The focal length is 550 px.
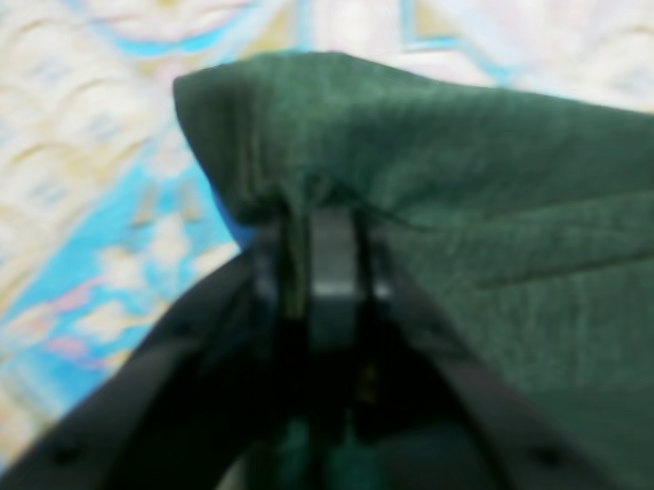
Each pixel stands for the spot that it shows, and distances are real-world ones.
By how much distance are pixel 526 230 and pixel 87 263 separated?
0.140m

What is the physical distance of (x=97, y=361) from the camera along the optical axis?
0.180 m

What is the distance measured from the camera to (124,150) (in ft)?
0.607

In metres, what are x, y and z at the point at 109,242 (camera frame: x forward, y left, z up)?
(0.183, 0.073, 0.000)

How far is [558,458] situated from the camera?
0.203 feet

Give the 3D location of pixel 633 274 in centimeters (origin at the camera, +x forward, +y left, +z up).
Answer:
(15.8, -8.7, -0.9)

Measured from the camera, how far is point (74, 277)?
183mm

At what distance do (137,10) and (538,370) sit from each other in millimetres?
172

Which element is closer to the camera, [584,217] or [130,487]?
[130,487]

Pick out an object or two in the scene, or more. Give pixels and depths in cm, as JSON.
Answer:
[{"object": "green fabric", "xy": [624, 243], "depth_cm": 15.9}]

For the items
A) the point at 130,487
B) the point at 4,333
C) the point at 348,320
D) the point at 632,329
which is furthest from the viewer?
the point at 4,333

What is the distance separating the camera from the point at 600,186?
16.0cm

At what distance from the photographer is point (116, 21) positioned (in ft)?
0.619

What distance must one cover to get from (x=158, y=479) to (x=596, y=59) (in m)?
0.170

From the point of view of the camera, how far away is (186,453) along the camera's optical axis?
74mm

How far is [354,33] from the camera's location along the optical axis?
0.180 metres

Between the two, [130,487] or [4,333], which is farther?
[4,333]

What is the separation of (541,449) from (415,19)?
149 mm
